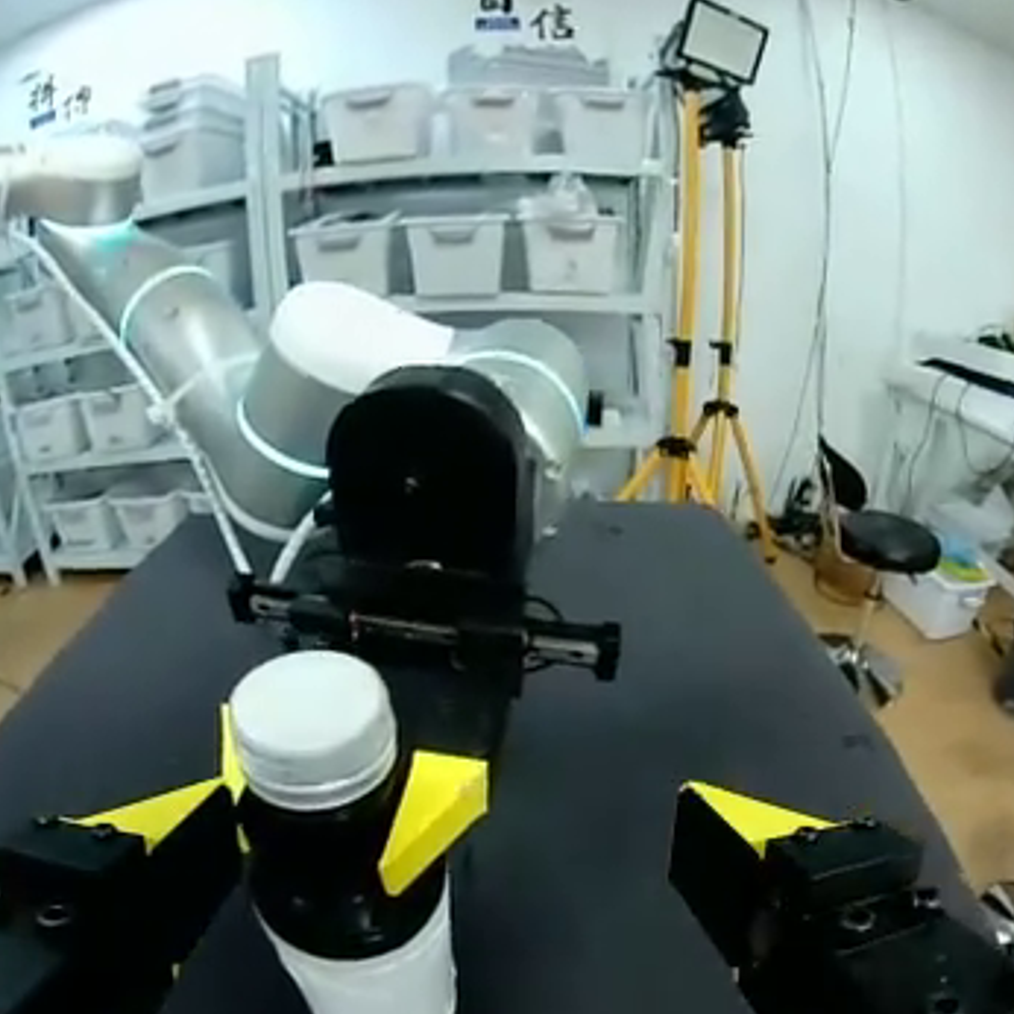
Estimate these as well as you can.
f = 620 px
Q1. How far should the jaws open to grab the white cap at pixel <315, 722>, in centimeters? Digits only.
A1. 3.8

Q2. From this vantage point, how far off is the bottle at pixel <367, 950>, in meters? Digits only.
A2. 0.152

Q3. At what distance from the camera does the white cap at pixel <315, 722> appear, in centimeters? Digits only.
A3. 13.4

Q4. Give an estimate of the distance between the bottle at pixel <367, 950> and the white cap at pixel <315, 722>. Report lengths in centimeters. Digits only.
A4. 7.6

